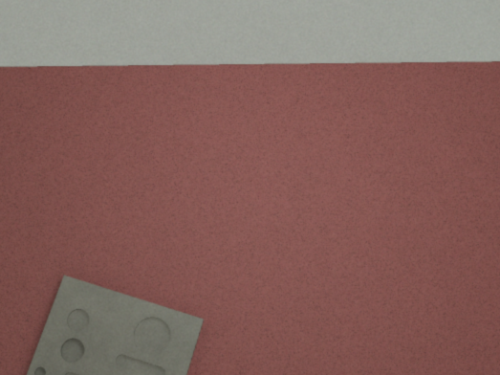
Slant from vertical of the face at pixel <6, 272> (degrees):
90
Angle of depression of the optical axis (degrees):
73
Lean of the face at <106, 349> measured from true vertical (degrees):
90
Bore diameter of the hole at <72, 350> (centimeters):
3.4
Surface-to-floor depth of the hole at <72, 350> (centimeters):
0.8
